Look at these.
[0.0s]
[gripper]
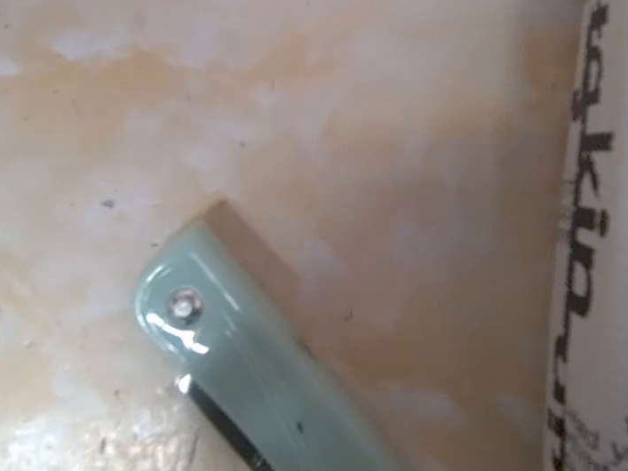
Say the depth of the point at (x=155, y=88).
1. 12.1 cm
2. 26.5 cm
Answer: 1
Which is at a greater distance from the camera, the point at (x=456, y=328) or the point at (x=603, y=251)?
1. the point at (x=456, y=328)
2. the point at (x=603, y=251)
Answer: 1
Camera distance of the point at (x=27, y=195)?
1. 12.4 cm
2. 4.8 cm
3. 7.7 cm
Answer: 1
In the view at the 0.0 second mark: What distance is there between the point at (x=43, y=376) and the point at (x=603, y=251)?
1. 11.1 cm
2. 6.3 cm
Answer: 1
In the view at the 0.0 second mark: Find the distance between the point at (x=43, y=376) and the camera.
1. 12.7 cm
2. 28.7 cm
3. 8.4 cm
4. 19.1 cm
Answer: 1
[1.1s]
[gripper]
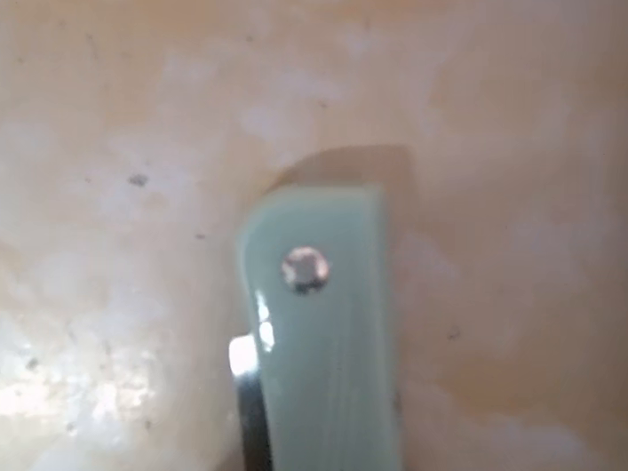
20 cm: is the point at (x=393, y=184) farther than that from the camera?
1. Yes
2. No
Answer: 2
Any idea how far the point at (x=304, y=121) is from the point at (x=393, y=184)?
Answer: 1.6 cm
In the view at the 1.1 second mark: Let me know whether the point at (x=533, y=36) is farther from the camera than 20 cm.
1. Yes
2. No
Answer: 2
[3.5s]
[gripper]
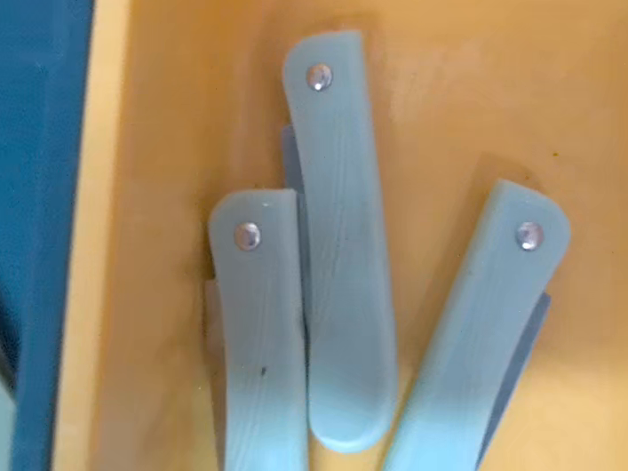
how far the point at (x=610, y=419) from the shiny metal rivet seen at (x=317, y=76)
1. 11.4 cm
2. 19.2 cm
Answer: 1
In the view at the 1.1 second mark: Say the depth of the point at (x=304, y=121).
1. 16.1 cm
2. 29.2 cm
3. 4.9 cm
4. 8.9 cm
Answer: 4
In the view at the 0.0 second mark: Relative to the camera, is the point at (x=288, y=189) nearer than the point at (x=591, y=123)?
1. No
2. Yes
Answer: 1
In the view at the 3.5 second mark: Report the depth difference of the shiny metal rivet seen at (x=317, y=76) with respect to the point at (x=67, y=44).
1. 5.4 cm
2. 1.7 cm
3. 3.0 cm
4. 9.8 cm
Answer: 1
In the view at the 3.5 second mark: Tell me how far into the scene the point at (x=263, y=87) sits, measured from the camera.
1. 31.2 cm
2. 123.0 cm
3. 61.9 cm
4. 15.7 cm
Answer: 4
